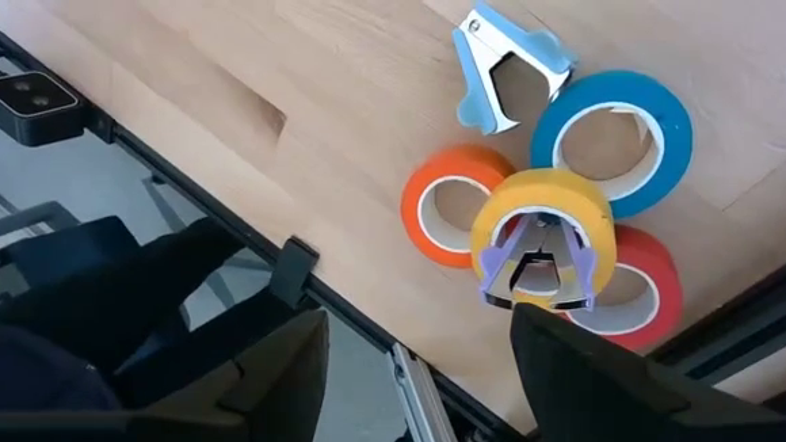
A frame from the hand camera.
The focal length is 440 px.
What is the current distance between the fingertips and the tape near (x=546, y=216)? The separation between the fingertips and the tape near (x=546, y=216) measures 106 mm.
gripper has to go left to reach the light blue staple remover near (x=498, y=68)? Return a boolean. False
Estimate how much forward motion is left before the fingertips come level with the light blue staple remover near (x=498, y=68). The axial distance from the jaws to the light blue staple remover near (x=498, y=68) is 130 mm.
I need to line up with the purple staple remover near (x=535, y=265). How far sideways? Seen from the wrist camera, the purple staple remover near (x=535, y=265) is offset from the fingertips by 59 mm to the right.
How far ahead of the fingertips, along the gripper's axis, is the purple staple remover near (x=535, y=265)? In the pointing direction, the distance still to close between the jaws and the purple staple remover near (x=535, y=265) is 82 mm.
